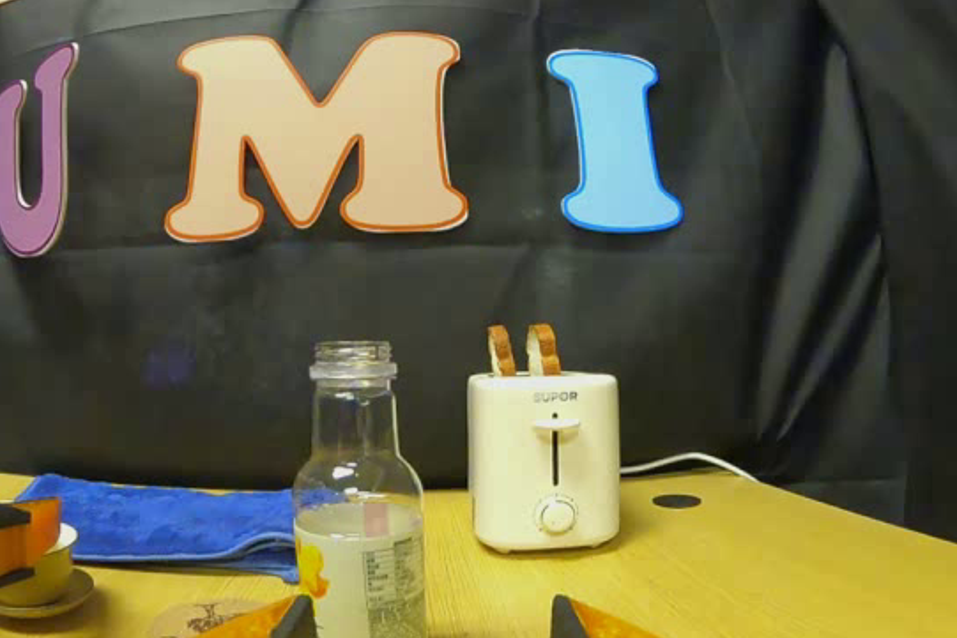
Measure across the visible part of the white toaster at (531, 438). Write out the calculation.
True span: about 12.6 cm
Opposite edges: (470, 440), (618, 436)
Apparent span = sqrt((618 - 470)^2 + (440 - 436)^2) = 148 px
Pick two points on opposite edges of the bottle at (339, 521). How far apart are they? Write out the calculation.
True span: about 5.8 cm
Opposite edges: (293, 523), (421, 518)
Apparent span = sqrt((421 - 293)^2 + (523 - 518)^2) = 128 px
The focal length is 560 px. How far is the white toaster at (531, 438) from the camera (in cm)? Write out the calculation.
Distance from the camera = focal length * true span / apparent span = 560 * 12.6 / 148 = 47.7 cm
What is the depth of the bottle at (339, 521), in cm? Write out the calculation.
Distance from the camera = focal length * true span / apparent span = 560 * 5.8 / 128 = 25.4 cm
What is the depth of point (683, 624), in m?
0.308
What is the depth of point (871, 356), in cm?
69.0
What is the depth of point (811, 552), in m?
0.390
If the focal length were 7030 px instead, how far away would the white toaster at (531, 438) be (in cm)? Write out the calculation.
Distance from the camera = focal length * true span / apparent span = 7030 * 12.6 / 148 = 598.5 cm
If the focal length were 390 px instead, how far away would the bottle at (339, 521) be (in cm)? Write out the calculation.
Distance from the camera = focal length * true span / apparent span = 390 * 5.8 / 128 = 17.7 cm
